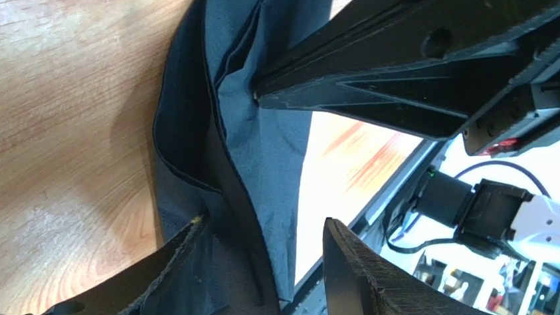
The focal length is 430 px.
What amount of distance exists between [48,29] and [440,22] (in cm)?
10.1

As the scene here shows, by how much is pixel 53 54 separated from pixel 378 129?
287mm

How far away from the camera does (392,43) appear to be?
0.433ft

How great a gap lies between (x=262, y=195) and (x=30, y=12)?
0.126 metres

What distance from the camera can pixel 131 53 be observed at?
0.125m

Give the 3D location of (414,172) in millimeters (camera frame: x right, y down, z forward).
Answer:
(167, 19, 541)

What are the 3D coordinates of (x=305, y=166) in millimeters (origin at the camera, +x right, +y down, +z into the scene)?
(15, 6, 263)

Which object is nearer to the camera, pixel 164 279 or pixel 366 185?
pixel 164 279

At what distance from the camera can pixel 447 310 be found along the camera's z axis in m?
0.073

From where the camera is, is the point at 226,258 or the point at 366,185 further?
the point at 366,185

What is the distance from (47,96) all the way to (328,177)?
0.222 metres

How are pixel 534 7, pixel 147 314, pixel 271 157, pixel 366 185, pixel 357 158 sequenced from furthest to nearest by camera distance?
pixel 366 185
pixel 357 158
pixel 271 157
pixel 534 7
pixel 147 314

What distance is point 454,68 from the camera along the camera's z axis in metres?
0.149

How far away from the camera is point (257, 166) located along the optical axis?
192 mm

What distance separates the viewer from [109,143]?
0.132 m

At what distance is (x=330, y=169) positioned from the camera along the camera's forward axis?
0.992 feet

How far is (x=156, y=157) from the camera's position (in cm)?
14.8

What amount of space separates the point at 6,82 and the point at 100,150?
0.036m

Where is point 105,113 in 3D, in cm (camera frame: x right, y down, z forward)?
(-5.1, -1.3, 12.6)

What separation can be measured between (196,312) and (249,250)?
3.6cm

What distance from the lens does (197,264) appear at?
12.0 centimetres

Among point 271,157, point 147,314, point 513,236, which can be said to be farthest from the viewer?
point 513,236

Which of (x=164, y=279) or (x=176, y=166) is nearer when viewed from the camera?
(x=164, y=279)
